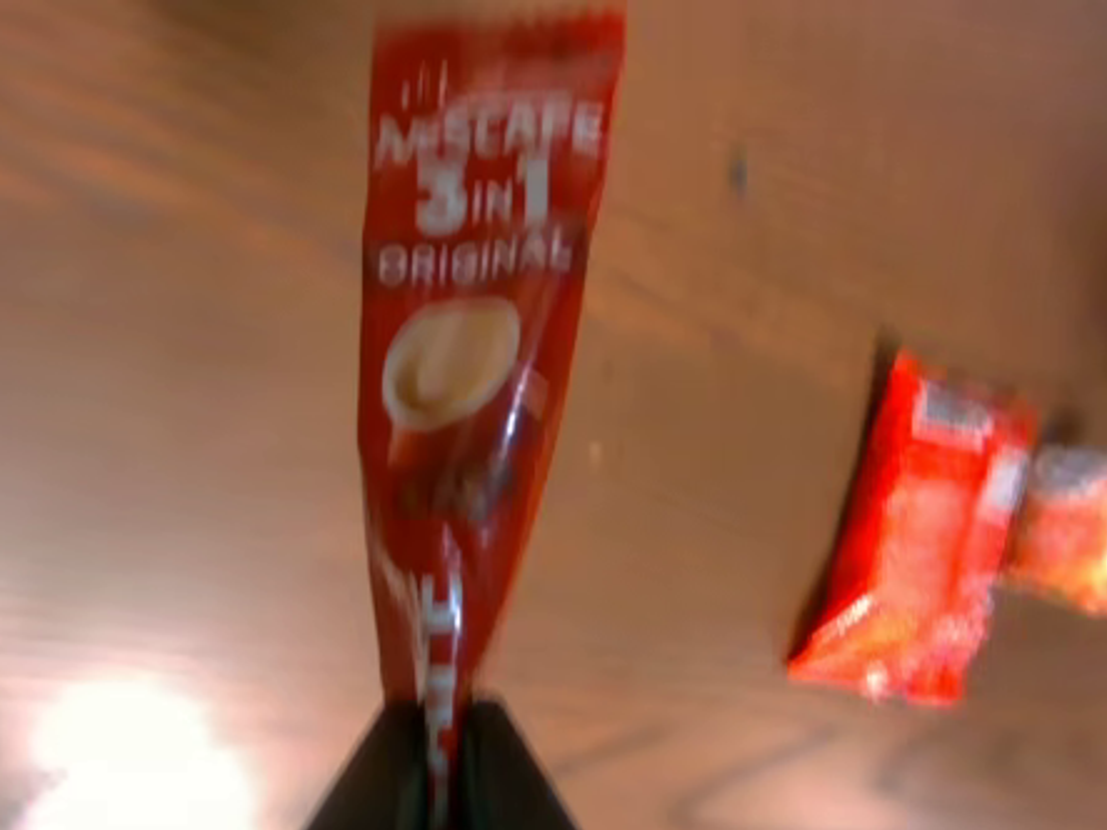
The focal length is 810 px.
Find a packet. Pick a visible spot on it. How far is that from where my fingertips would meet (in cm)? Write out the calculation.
Where the fingertips would meet: at (426, 739), depth ≈ 9.5 cm
Packet: at (935, 496), depth ≈ 39.6 cm
Ahead = object depth − fingertip depth = 39.6 − 9.5 = 30.1 cm
Right of the fingertips ≈ 24.8 cm
Down from the fingertips ≈ -1.2 cm
Distance = √(ahead² + right² + down²) = √(30.1² + 24.8² + (-1.2)²) = 39.0 cm
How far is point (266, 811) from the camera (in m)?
0.324
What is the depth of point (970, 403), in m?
0.397
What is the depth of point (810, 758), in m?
0.432
